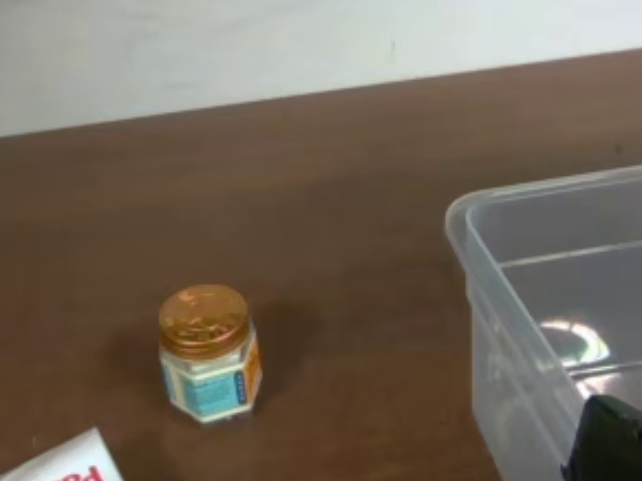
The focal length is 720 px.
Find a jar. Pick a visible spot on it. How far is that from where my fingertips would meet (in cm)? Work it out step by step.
Where the fingertips would meet: pixel (222, 439), depth ~ 9.5 cm
Jar: pixel (212, 371), depth ~ 30.7 cm
Ahead = object depth - fingertip depth = 30.7 - 9.5 = 21.2 cm
Right of the fingertips ~ -0.6 cm
Down from the fingertips ~ 4.6 cm
Distance = sqrt(ahead**2 + right**2 + down**2) = sqrt(21.2**2 + (-0.6)**2 + 4.6**2) = 21.7 cm
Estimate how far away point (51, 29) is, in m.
0.608
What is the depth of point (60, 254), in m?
0.466
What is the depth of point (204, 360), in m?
0.305
